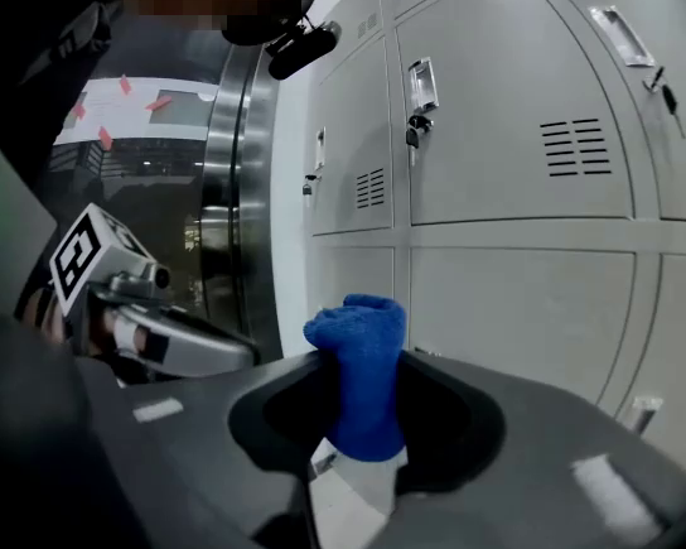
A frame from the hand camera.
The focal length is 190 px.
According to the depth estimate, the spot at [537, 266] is 5.3 inches from the camera.
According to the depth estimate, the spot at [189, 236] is 15.5 inches from the camera.
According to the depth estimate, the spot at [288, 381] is 2.7 inches from the camera.
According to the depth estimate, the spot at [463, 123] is 6.5 inches from the camera.
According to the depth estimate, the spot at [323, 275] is 18.4 inches from the camera.
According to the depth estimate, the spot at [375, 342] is 3.6 inches from the camera.
